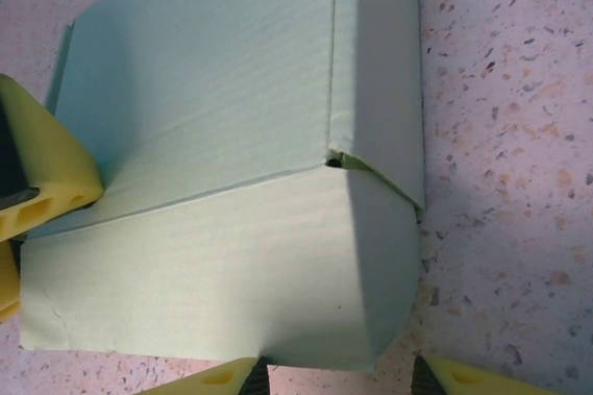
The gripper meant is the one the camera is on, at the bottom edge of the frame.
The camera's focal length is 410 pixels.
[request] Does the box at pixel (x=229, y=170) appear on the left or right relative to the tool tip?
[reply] left
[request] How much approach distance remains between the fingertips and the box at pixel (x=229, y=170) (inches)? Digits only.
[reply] 1.0
